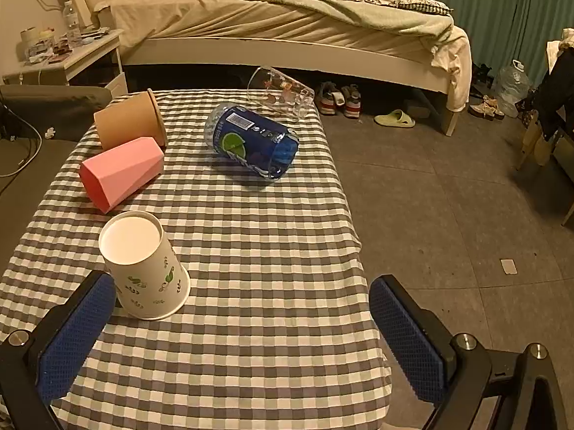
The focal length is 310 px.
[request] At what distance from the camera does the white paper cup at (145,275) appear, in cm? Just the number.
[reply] 21.4
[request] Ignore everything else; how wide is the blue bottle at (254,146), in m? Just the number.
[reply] 0.066
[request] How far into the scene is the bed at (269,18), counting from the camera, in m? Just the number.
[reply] 1.244
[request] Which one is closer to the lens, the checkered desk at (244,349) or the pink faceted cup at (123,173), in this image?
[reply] checkered desk
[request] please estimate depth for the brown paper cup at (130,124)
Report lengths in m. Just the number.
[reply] 0.375
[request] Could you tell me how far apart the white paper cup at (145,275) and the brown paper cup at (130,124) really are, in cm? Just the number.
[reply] 23.1
